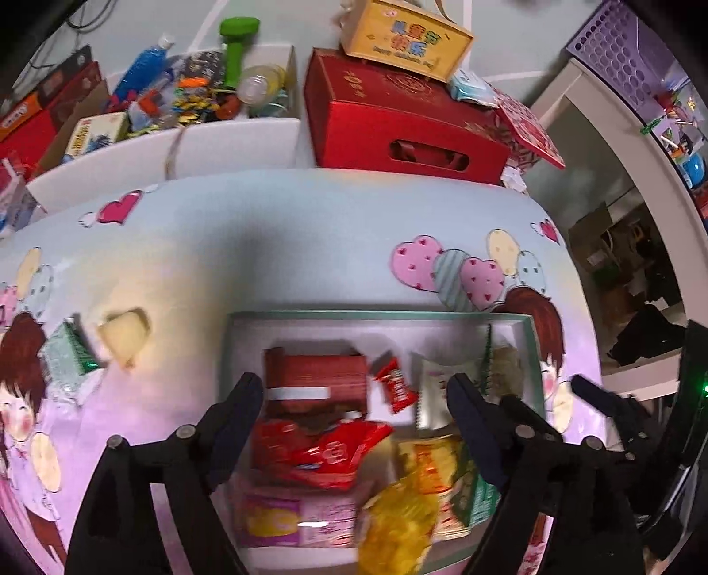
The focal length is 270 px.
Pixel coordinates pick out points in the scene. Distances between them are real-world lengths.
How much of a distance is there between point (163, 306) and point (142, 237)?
78 millimetres

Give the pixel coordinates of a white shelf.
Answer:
(655, 179)

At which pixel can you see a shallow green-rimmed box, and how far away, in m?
(380, 315), 0.208 m

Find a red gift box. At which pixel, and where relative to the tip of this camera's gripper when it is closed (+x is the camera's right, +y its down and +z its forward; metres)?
[398, 119], offset (0.061, -0.281, 0.166)

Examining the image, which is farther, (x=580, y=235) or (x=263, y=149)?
(x=580, y=235)

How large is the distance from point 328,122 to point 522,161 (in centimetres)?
47.9

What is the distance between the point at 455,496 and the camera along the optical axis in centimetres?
15.7

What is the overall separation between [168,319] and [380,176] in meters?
0.27

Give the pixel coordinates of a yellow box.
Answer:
[407, 40]

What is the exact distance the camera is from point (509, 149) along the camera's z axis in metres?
0.36

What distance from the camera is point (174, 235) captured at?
20.5cm

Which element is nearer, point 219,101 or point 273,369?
point 273,369

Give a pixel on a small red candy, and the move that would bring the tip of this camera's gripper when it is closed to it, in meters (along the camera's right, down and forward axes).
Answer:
(395,385), offset (0.033, 0.027, 0.069)

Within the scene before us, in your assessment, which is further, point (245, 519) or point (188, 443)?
point (245, 519)

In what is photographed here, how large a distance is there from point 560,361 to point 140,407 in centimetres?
44.7

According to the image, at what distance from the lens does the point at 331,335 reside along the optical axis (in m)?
0.21

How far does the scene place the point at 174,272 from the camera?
0.20 metres

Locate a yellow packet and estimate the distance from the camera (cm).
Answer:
(398,526), 12.0 cm

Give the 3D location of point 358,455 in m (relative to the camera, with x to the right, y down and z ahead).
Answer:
(0.003, 0.088, 0.141)

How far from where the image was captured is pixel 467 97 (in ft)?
1.15

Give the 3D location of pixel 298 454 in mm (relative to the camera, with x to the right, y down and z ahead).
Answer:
(-30, 82, 129)

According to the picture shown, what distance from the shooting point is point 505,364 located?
215mm

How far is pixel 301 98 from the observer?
0.26 m
